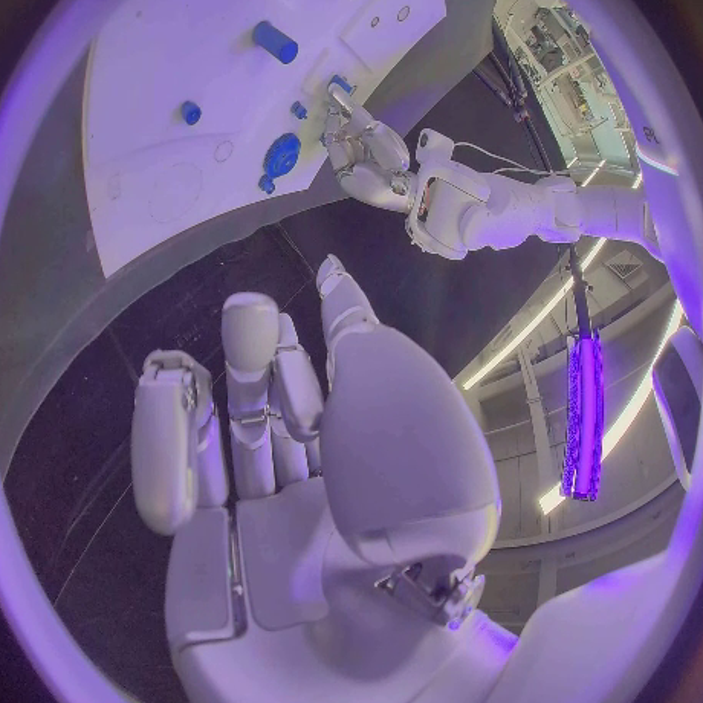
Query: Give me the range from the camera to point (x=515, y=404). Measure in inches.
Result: 93.9 inches.
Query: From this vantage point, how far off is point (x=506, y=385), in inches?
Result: 104.4 inches.
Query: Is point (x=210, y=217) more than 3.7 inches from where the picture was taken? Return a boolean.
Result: True
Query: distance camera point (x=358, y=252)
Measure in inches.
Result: 39.8 inches.
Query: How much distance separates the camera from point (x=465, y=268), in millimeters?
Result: 1019 millimeters.
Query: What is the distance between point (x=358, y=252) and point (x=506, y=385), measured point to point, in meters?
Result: 2.981 meters.
